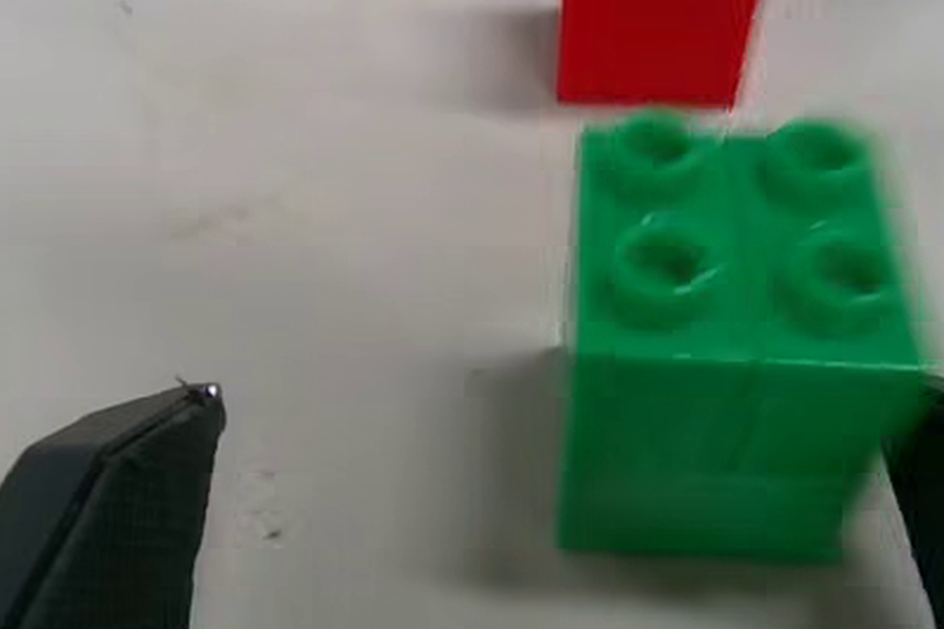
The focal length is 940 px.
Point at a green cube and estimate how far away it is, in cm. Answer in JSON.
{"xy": [744, 353], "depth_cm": 8.2}
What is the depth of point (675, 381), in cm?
8.4
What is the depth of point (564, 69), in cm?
15.1
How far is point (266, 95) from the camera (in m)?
0.16
